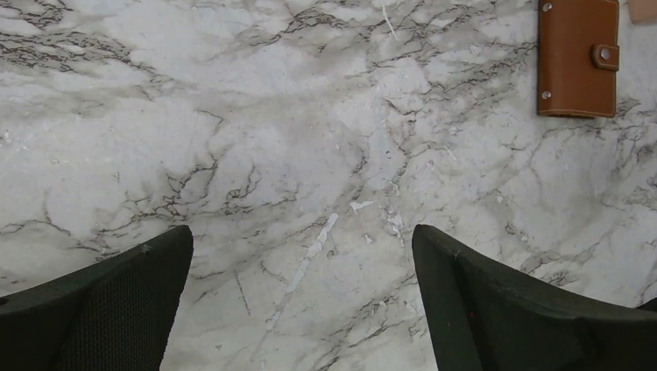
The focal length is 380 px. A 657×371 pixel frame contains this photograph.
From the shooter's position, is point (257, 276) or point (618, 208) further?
point (618, 208)

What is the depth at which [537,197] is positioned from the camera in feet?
1.102

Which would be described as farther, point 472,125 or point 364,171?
point 472,125

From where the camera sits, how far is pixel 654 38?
38.5 centimetres

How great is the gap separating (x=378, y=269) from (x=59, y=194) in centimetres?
20.8

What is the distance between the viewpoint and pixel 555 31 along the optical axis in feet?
1.035

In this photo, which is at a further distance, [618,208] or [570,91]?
[618,208]

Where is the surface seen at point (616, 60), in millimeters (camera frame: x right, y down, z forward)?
(251, -109, 333)

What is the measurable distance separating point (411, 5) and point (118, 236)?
0.829 feet

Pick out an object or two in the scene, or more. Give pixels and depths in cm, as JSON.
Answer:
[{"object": "holder", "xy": [578, 52], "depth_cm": 32.1}]

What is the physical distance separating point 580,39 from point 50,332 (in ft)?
1.294

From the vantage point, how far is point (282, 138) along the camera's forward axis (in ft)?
0.817

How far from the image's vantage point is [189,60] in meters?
0.226

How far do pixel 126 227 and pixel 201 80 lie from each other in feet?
0.323

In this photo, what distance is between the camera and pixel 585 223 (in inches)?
14.18

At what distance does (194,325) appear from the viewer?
234 millimetres

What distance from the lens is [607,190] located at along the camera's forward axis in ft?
1.213

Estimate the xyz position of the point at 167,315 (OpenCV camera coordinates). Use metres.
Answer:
(-0.053, 0.043, 0.123)
